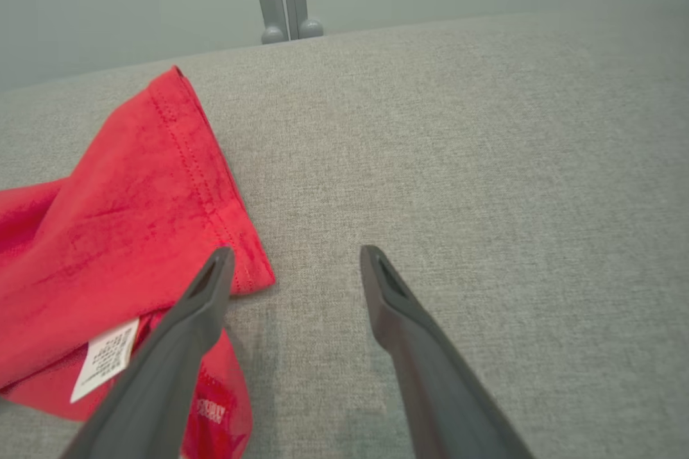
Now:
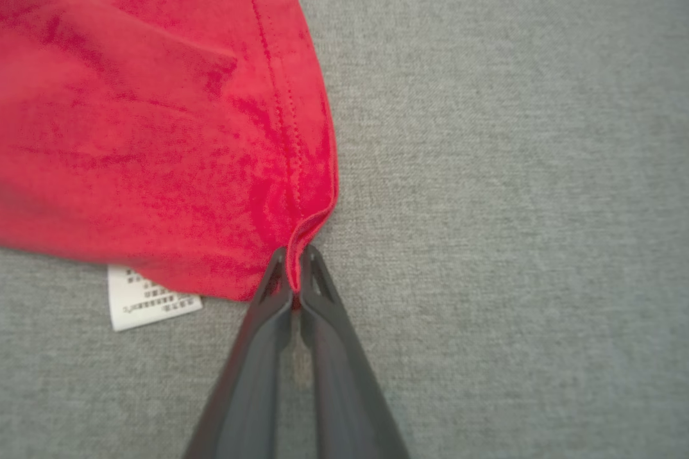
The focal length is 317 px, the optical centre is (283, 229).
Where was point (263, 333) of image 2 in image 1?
on the gripper
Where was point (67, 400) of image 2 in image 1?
out of view
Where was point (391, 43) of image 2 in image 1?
[513, 383]
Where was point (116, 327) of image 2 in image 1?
moved
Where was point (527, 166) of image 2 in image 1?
out of view
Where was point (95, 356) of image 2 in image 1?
out of view
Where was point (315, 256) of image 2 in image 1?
moved
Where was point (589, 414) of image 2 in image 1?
out of view
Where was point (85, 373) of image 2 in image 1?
out of view
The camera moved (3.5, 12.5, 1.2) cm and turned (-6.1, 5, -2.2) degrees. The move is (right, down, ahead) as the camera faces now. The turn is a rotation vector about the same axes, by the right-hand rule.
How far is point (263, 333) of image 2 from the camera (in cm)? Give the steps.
In image 1: it moves with the camera, so can't triangulate
Estimated depth ≈ 6.9 cm
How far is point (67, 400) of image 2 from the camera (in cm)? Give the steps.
In image 1: out of view, so can't triangulate
Estimated depth ≈ 9.0 cm
